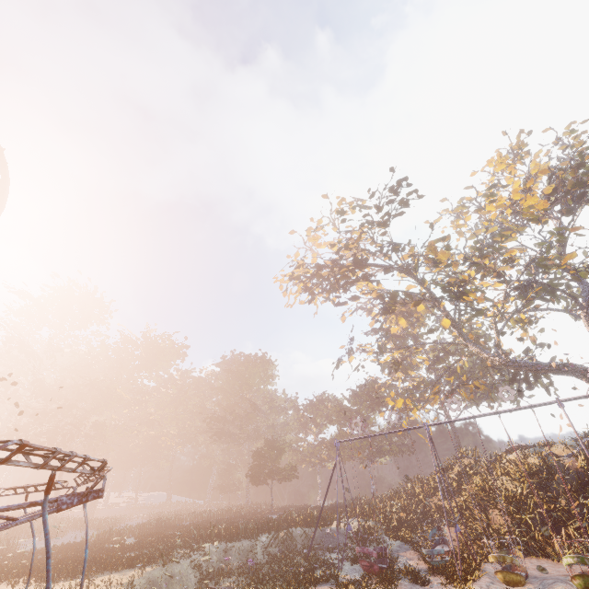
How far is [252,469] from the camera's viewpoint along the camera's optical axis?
4038cm

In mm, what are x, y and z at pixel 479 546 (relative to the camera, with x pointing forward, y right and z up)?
(16188, 10142, -13835)

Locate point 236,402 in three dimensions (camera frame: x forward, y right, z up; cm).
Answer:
(6125, -1215, -2249)

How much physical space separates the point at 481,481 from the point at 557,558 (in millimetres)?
7868

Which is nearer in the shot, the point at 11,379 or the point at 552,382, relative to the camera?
the point at 552,382

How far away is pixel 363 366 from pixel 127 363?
54.8m

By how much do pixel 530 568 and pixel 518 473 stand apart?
699 cm

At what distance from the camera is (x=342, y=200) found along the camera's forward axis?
25.9m

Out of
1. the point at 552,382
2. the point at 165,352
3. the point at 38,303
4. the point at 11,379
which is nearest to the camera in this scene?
the point at 552,382

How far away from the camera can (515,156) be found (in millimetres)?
34656

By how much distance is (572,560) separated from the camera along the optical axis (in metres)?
10.0

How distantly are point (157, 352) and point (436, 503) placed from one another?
57786 millimetres

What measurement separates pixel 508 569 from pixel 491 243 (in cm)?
2450

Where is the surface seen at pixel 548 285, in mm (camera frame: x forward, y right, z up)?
(26031, 22493, 773)

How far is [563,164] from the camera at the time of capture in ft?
90.7

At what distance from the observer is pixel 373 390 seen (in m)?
51.4

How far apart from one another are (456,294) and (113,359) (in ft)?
200

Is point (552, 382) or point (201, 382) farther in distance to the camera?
point (201, 382)

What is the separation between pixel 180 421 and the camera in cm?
6300

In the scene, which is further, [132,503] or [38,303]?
[132,503]

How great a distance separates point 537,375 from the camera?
27.0 metres

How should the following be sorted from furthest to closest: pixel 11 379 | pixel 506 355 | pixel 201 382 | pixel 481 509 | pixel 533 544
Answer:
pixel 201 382 → pixel 11 379 → pixel 506 355 → pixel 481 509 → pixel 533 544

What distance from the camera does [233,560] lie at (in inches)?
722
